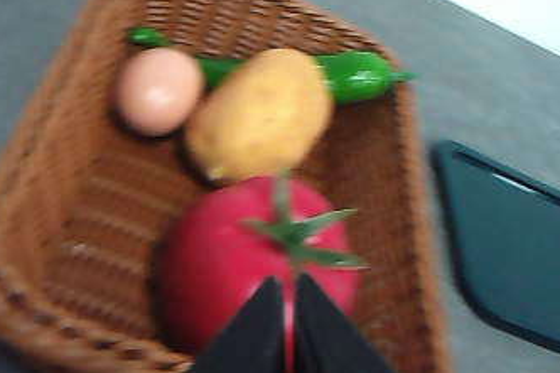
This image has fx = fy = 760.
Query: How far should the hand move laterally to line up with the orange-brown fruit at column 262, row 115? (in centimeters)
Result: 1.4 centimeters to the left to line up with the orange-brown fruit at column 262, row 115.
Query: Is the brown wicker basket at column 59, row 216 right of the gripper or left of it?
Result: Hmm, left.
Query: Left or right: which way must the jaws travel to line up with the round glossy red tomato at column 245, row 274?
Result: Left!
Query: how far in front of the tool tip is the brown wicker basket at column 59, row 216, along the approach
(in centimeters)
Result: Around 19.0 centimeters to go.
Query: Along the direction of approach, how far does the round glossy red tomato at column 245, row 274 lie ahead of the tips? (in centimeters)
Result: I'd say 14.1 centimeters.
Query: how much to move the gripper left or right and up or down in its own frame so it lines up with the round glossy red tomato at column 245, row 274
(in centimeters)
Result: Aligning the claw with the round glossy red tomato at column 245, row 274 in the gripper frame takes 1.7 centimeters to the left and 8.5 centimeters down.
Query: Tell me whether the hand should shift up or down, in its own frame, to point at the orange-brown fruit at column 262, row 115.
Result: For pointing at the orange-brown fruit at column 262, row 115, the required vertical shift in the end effector's frame is down.
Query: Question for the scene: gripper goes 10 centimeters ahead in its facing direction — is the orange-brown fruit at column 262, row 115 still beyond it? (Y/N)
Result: Y
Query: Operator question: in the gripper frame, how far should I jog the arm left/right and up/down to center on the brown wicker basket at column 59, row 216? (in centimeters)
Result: To center the brown wicker basket at column 59, row 216 on the tool axis, the gripper moves 10.0 centimeters to the left and 8.7 centimeters down.
